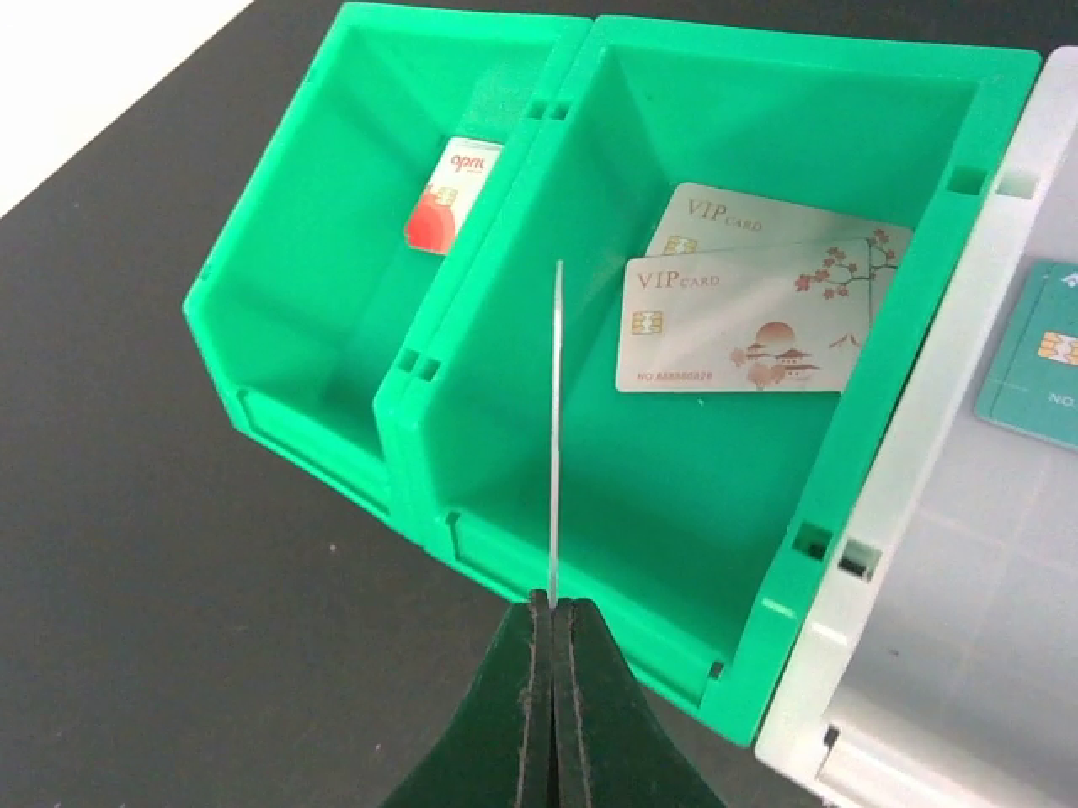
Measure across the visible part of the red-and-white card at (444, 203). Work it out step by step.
Actual size ~ 5.6 cm
Opposite edges: (421, 248), (478, 140)
Apparent size = sqrt((478 - 421)**2 + (248 - 140)**2) = 122 px
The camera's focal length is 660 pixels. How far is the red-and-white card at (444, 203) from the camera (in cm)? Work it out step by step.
Depth = focal length * actual size / apparent size = 660 * 5.6 / 122 = 30.3 cm
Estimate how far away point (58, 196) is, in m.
0.481
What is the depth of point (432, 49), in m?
0.248
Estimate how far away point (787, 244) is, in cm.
23.1
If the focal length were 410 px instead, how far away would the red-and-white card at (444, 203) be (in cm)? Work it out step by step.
Depth = focal length * actual size / apparent size = 410 * 5.6 / 122 = 18.8 cm
